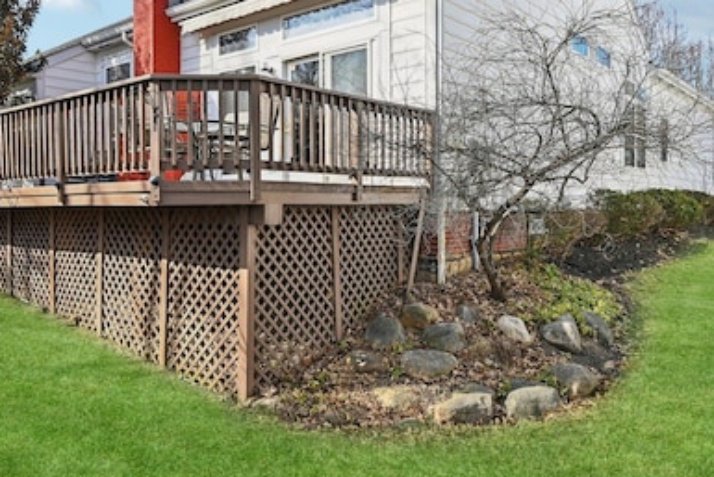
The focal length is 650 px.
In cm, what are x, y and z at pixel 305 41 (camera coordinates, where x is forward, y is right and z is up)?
(1092, -89, 333)

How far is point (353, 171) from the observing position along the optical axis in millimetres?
7648

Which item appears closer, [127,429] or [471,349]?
[127,429]

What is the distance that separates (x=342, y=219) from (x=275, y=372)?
6.72ft

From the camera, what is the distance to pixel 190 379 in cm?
710

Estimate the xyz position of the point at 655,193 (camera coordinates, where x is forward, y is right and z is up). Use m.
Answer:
(15.55, 6.89, 1.05)

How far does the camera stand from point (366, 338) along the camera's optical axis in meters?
7.72

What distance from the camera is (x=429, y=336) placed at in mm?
7639

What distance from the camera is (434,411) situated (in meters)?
6.18

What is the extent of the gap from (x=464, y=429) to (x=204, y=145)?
3578 mm

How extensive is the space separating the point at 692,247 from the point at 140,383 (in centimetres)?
1288

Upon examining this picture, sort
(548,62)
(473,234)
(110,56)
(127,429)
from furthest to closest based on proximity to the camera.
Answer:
(110,56) → (473,234) → (548,62) → (127,429)

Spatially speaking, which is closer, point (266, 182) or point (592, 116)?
point (266, 182)

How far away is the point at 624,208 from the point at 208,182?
950 cm

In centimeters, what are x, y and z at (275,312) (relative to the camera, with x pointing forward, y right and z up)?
(694, -87, -78)

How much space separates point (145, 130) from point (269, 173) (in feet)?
4.39

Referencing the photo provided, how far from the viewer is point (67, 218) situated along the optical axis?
29.8 feet

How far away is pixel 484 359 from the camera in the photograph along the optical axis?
294 inches

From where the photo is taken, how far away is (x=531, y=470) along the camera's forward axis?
5112 mm

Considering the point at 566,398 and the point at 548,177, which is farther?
the point at 548,177

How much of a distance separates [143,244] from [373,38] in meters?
4.76

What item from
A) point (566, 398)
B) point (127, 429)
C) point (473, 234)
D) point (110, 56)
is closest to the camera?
point (127, 429)

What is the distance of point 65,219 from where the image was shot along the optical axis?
9.12m
